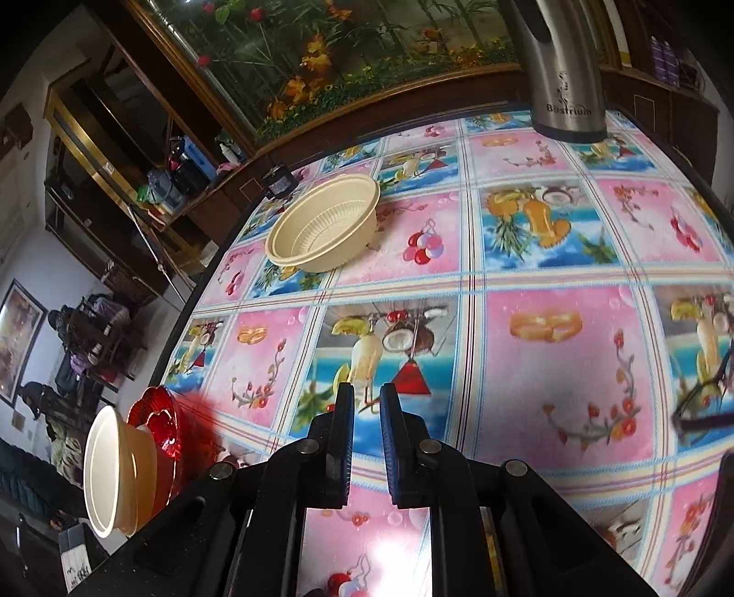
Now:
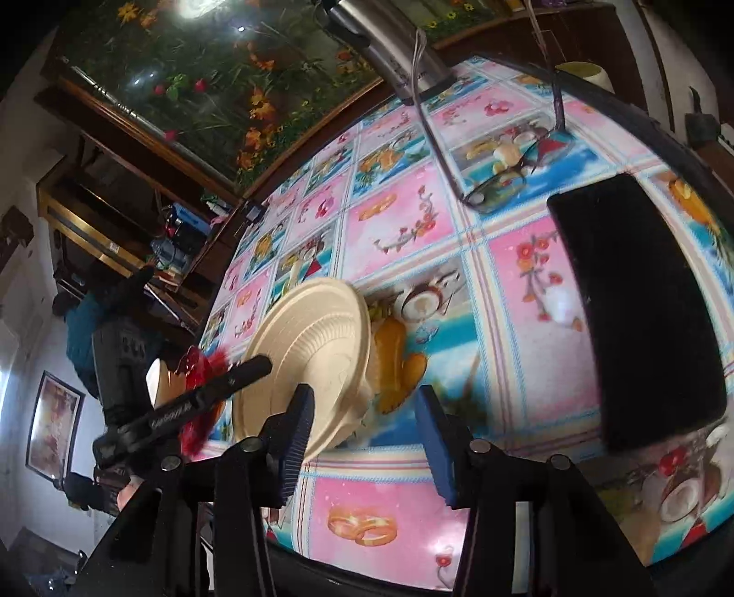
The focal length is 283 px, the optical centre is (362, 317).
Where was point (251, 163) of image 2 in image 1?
[283, 114]
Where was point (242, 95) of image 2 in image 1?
[300, 38]
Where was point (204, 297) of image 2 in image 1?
[190, 243]
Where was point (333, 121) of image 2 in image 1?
[392, 99]
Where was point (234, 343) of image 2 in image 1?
[231, 409]
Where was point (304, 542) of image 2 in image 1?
out of view
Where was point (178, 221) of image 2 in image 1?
[183, 156]
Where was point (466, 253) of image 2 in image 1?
[651, 494]
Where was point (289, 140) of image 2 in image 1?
[335, 103]
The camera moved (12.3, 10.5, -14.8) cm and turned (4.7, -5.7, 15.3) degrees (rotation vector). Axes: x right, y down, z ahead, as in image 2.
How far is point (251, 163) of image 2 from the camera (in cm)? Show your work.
Same point in image 1: (283, 114)
Lens distortion: too large to triangulate
Depth by eye ≈ 133.1 cm
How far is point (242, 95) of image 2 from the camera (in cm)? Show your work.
Same point in image 1: (300, 38)
Lens distortion: too large to triangulate
Depth by eye ≈ 99.1 cm
